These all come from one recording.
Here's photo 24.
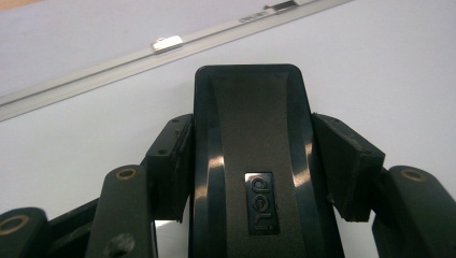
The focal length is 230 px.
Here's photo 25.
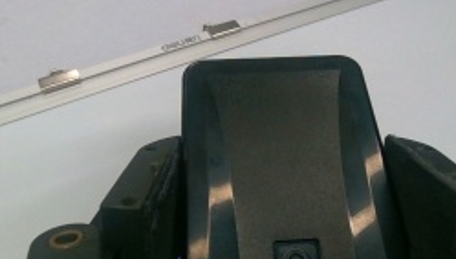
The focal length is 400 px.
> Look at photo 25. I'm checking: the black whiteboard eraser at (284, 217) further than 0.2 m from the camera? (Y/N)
N.
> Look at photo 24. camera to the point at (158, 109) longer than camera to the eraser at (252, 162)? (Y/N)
Y.
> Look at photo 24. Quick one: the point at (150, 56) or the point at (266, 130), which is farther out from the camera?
The point at (150, 56).
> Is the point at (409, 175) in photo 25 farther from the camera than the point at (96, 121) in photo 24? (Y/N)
N.
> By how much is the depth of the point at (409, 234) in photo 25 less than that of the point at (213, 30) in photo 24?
0.082 m.
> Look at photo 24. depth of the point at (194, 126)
Around 0.090 m.
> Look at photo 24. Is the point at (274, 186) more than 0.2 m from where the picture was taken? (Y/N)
N.
